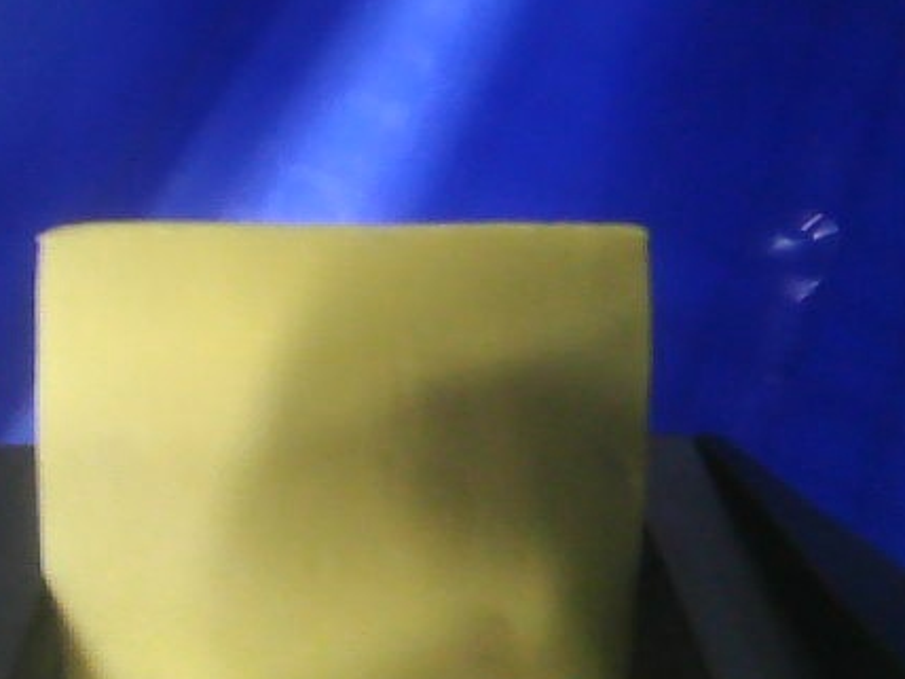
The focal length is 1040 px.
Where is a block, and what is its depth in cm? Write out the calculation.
Location: (345, 496)
Edges: (39, 496), (643, 496)
Apparent size = 643 - 39 = 604 px
True size ≈ 5.2 cm
Depth = focal length · true size / apparent size = 1040 · 5.2 / 604 = 9.0 cm
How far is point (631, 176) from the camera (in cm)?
36.7
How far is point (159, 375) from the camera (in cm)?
9.0
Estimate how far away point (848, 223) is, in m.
0.356
